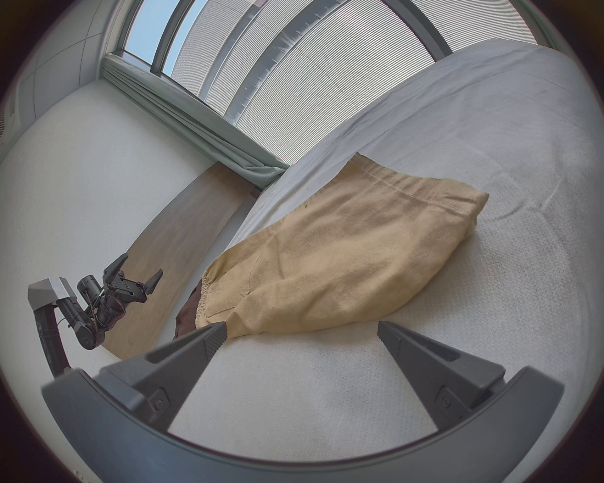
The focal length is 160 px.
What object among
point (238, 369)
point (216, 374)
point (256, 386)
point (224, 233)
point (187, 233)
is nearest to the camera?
point (256, 386)

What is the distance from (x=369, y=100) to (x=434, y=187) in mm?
1079

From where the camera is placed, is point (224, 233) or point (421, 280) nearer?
point (421, 280)

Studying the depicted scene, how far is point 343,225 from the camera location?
0.610 ft

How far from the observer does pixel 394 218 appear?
5.12 inches

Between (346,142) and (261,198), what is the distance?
75.6cm

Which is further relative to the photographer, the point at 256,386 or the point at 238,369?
the point at 238,369

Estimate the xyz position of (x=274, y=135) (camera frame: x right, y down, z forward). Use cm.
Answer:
(-18.9, -77.3, 104.4)

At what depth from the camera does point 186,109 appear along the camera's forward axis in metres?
0.828

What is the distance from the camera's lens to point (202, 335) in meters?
0.070

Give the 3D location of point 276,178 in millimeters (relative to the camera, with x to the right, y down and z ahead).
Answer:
(-185, -480, 1176)

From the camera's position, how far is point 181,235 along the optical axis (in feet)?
2.806

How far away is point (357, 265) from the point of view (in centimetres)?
11.6

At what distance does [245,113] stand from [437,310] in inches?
54.70

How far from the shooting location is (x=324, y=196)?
10.79 inches

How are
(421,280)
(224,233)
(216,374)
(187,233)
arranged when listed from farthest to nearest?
(224,233) → (187,233) → (216,374) → (421,280)

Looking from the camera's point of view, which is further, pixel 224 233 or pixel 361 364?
pixel 224 233

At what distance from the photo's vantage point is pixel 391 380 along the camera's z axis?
0.223ft

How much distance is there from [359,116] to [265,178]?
780 mm

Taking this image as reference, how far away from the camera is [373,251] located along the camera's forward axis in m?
0.116

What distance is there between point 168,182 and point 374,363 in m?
1.353

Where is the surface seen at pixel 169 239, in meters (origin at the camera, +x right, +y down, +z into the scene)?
(-0.770, -0.014, 0.801)

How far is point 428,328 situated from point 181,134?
1.697 metres
